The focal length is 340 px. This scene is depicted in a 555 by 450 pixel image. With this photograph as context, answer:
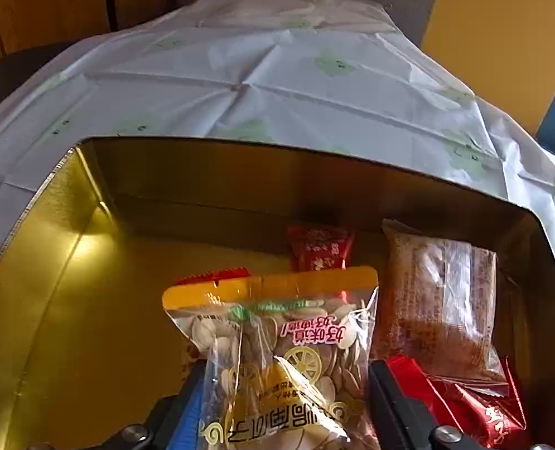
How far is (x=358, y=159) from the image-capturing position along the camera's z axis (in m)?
0.17

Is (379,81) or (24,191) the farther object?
(379,81)

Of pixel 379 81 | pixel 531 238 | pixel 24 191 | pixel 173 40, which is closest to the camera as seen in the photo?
pixel 531 238

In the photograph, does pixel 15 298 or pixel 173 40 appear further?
pixel 173 40

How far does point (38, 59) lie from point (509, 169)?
647 millimetres

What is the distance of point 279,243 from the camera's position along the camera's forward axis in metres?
0.20

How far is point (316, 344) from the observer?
4.18 inches

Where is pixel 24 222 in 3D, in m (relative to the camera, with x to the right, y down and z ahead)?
(-0.127, -0.006, 0.139)

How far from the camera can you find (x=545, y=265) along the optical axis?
0.483 ft

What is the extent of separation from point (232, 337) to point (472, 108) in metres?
0.37

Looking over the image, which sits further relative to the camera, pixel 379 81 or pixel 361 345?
pixel 379 81

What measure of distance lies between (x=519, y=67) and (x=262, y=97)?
0.77 metres

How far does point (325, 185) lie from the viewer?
185 millimetres

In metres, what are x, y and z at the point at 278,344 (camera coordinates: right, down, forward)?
(0.000, 0.039, 0.107)

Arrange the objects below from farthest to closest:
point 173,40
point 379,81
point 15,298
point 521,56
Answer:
point 521,56
point 173,40
point 379,81
point 15,298

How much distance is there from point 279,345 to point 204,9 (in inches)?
23.05

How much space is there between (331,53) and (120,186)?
11.27 inches

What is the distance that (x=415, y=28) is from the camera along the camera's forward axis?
0.70 metres

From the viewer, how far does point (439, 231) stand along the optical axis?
0.19 m

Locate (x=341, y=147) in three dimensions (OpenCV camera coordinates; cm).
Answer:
(4.8, -5.9, 25.4)

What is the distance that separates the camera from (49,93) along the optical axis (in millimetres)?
313

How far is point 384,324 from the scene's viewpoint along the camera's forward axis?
0.15m

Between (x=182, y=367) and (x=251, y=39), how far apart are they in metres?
0.35
